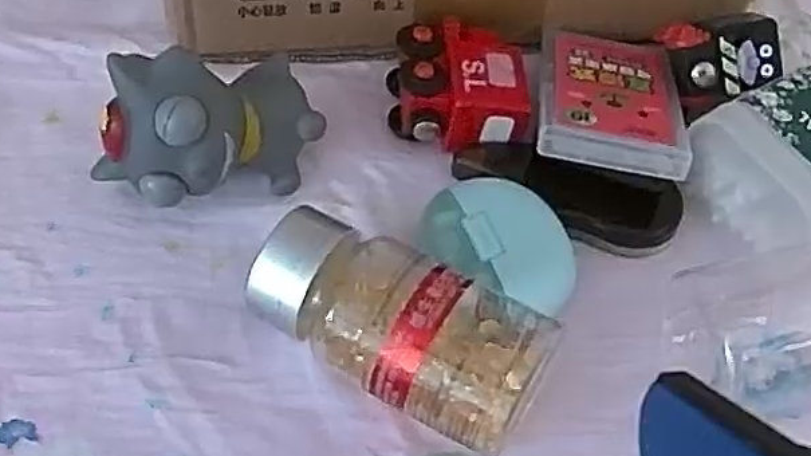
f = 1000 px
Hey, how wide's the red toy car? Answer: 2.0 inches
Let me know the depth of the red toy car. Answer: 14.3 inches
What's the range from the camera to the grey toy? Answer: 12.6 inches
